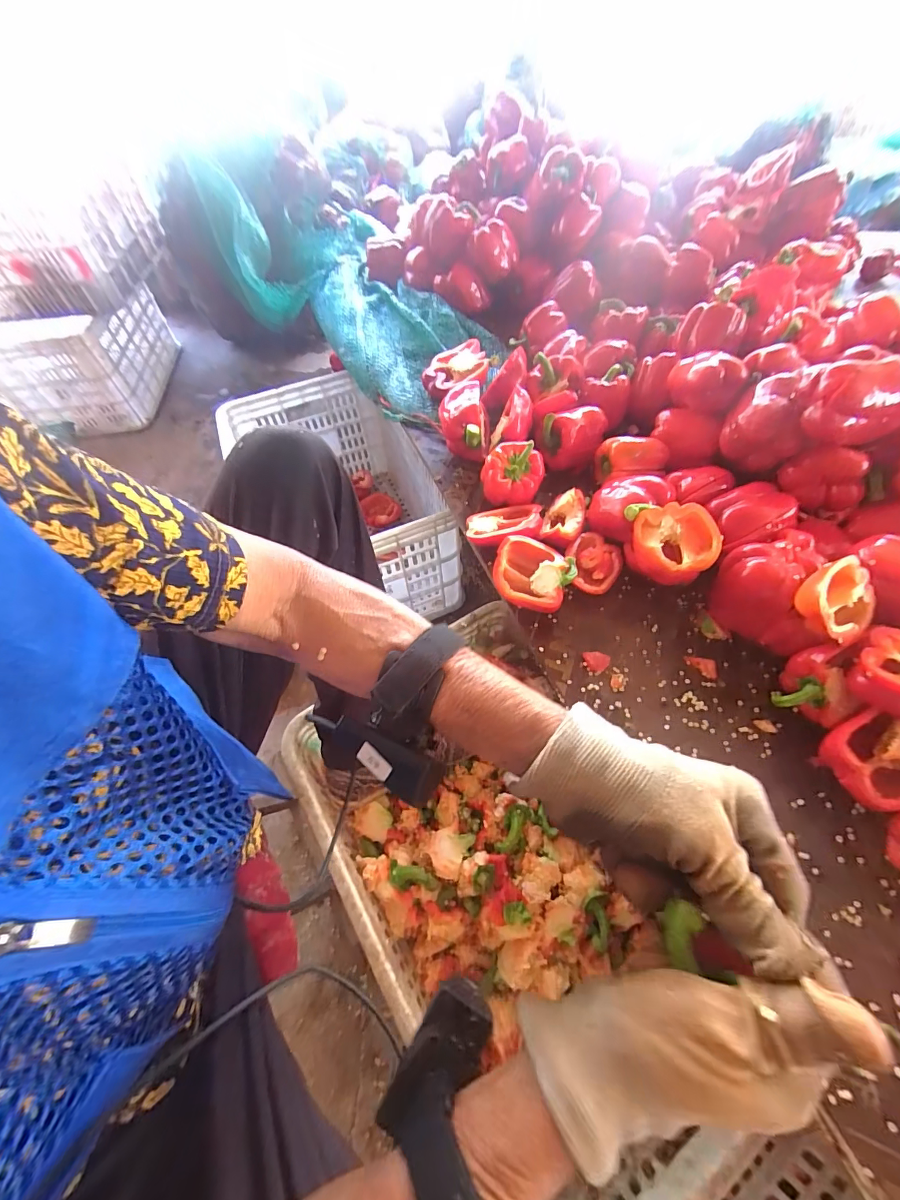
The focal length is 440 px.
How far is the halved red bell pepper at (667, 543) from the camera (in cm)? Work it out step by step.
Endpoints: (624, 544), (723, 544)
True span ~ 11.0 cm
Apparent span = 723 - 624 = 99 px
Depth = focal length * true span / apparent span = 440 * 11.0 / 99 = 48.9 cm
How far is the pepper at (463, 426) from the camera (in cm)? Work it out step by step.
Endpoints: (462, 381), (478, 463)
True span ~ 12.1 cm
Apparent span = sqrt((478 - 462)**2 + (463 - 381)**2) = 84 px
Depth = focal length * true span / apparent span = 440 * 12.1 / 84 = 63.4 cm
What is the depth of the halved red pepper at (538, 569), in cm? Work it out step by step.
Endpoints: (494, 559), (564, 593)
True span ~ 9.1 cm
Apparent span = sqrt((564 - 494)**2 + (593 - 559)**2) = 78 px
Depth = focal length * true span / apparent span = 440 * 9.1 / 78 = 51.3 cm
